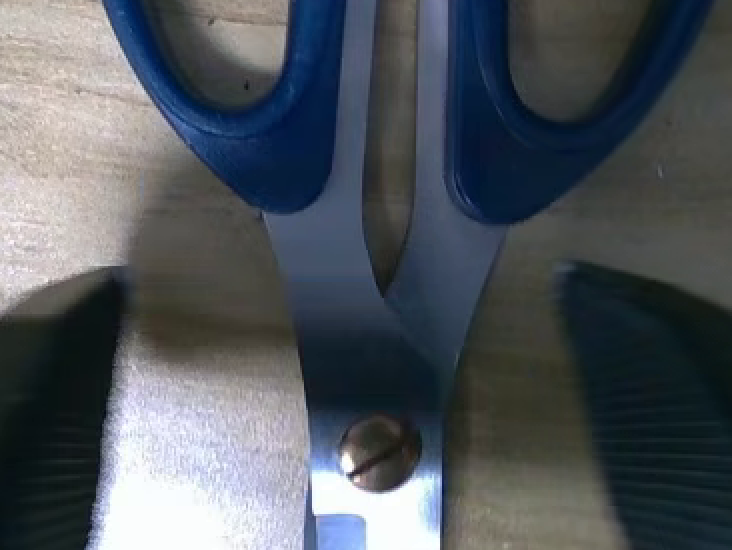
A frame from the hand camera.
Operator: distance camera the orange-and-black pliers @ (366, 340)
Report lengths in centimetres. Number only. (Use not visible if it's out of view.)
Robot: not visible
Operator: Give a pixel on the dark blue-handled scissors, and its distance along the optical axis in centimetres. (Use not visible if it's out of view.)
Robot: (405, 117), 10.3 cm
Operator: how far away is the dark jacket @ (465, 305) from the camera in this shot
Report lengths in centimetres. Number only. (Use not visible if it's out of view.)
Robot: not visible
